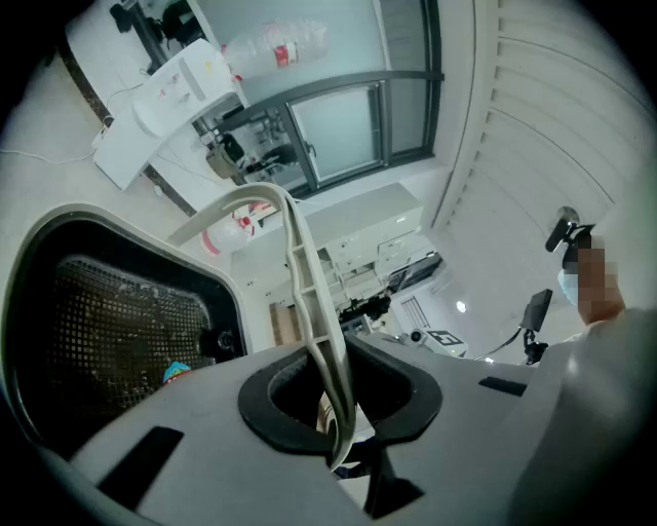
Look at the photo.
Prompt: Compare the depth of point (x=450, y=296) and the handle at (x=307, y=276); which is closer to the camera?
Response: handle at (x=307, y=276)

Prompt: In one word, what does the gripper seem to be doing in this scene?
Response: Carrying

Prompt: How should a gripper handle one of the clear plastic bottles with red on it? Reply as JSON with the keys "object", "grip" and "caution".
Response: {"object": "clear plastic bottle", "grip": "close gently around the middle of the body", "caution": "avoid squeezing hard, as thin plastic can crumple"}

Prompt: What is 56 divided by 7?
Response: It is 8.

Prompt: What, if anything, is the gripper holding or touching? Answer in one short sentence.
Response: The gripper's black jaws appear to be around a pale, curved handle.

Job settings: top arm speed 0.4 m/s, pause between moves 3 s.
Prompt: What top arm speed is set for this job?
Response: 0.4 m/s

